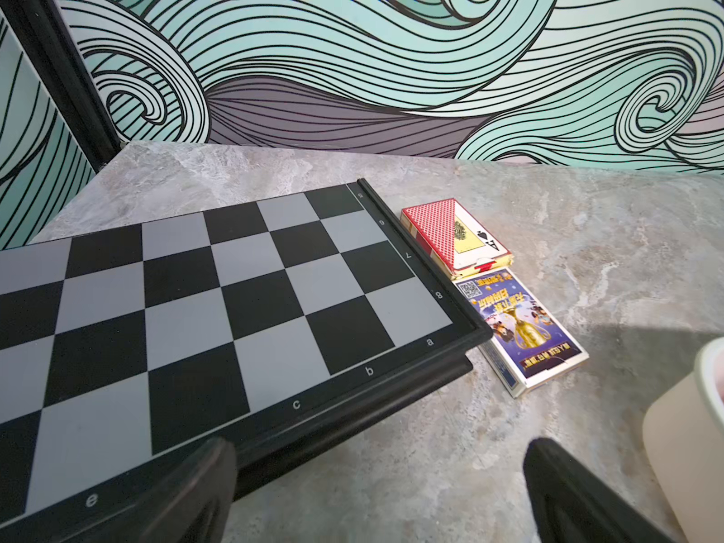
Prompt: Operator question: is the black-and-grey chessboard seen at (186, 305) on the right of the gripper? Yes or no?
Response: no

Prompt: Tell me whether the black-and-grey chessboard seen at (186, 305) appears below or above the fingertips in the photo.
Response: above

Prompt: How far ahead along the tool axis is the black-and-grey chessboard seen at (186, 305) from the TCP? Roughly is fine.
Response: about 9 cm

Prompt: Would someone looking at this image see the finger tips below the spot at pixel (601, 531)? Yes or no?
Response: no

